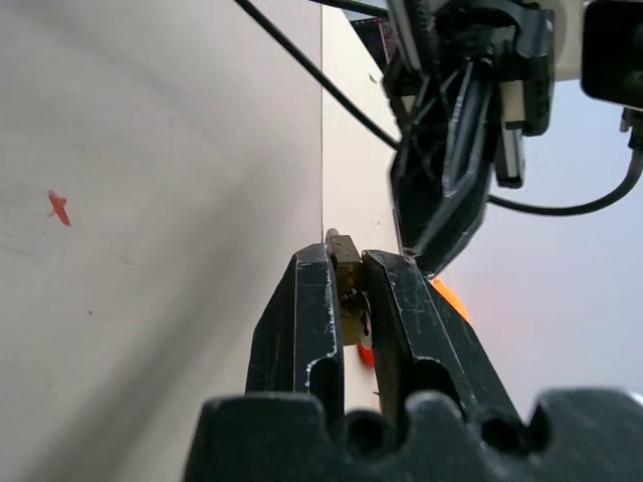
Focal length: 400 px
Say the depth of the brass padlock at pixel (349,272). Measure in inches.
3.7 in
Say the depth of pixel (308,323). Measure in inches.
2.6 in
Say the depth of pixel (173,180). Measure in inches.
8.6 in
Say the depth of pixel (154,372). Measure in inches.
6.8 in
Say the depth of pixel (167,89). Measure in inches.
9.1 in
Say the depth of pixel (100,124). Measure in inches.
7.3 in
